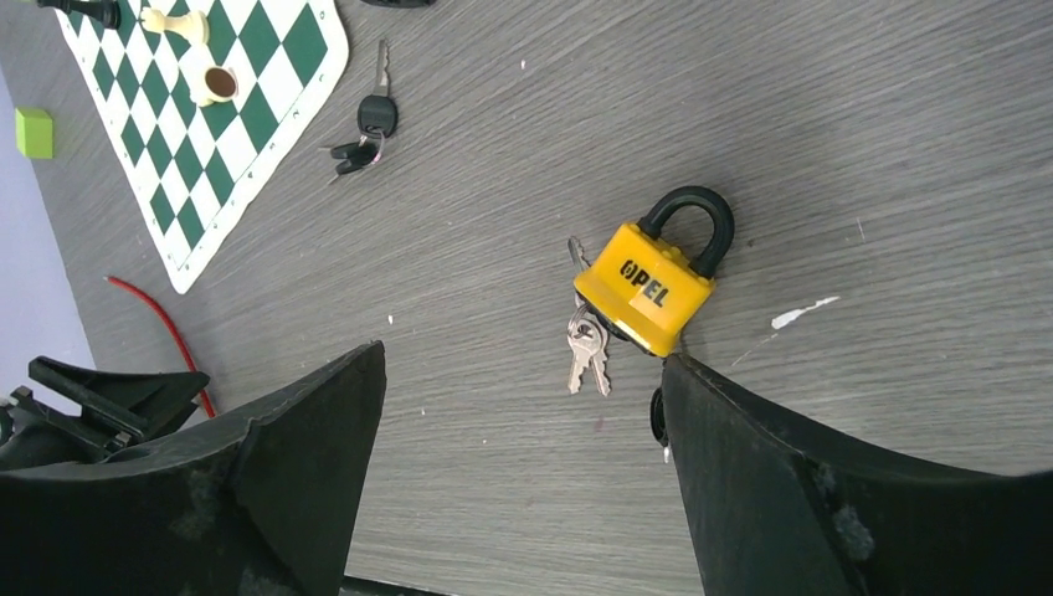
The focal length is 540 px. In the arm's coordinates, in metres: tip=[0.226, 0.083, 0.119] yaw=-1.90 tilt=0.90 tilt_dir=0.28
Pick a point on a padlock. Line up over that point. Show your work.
Padlock: pixel (645, 286)
Where the gripper would land: (639, 312)
Gap right in the image ≈ 0.001 m
Gap up in the image ≈ 0.011 m
Image right, in the arm's axes = (cos(yaw), sin(yaw)) = (cos(-1.90), sin(-1.90)) = (-0.323, -0.946)
Image up, in the arm's axes = (-sin(yaw), cos(yaw)) = (0.946, -0.323)
Move = gap right · image right + gap up · image up = 0.001 · (-0.323, -0.946) + 0.011 · (0.946, -0.323) = (0.010, -0.004) m
Goal = tip + move = (0.226, 0.083) + (0.010, -0.004) = (0.236, 0.079) m
Length of the move = √(0.010² + (-0.004)²) = 0.011 m
Lined up to begin with (within 0.02 m)? 0.011 < 0.02, so yes
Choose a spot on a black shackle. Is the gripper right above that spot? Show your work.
Black shackle: pixel (689, 195)
Where the gripper would land: (639, 312)
Gap right in the image ≈ 0.013 m
Gap up in the image ≈ 0.047 m
Image right, in the arm's axes = (cos(yaw), sin(yaw)) = (cos(-1.90), sin(-1.90)) = (-0.323, -0.946)
Image up, in the arm's axes = (-sin(yaw), cos(yaw)) = (0.946, -0.323)
Move = gap right · image right + gap up · image up = 0.013 · (-0.323, -0.946) + 0.047 · (0.946, -0.323) = (0.040, -0.027) m
Goal = tip + move = (0.226, 0.083) + (0.040, -0.027) = (0.266, 0.056) m
Length of the move = √(0.040² + (-0.027)²) = 0.048 m
Lined up (within 0.02 m)? 0.048 ≥ 0.02, so no
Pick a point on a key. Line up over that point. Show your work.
Key: pixel (378, 112)
Where the gripper would land: (639, 312)
Gap right in the image ≈ -0.167 m
Gap up in the image ≈ 0.092 m
Image right, in the arm's axes = (cos(yaw), sin(yaw)) = (cos(-1.90), sin(-1.90)) = (-0.323, -0.946)
Image up, in the arm's axes = (-sin(yaw), cos(yaw)) = (0.946, -0.323)
Move = gap right · image right + gap up · image up = -0.167 · (-0.323, -0.946) + 0.092 · (0.946, -0.323) = (0.141, 0.128) m
Goal = tip + move = (0.226, 0.083) + (0.141, 0.128) = (0.367, 0.211) m
Length of the move = √(0.141² + 0.128²) = 0.190 m
Lined up to begin with (within 0.02 m)? 0.190 ≥ 0.02, so no
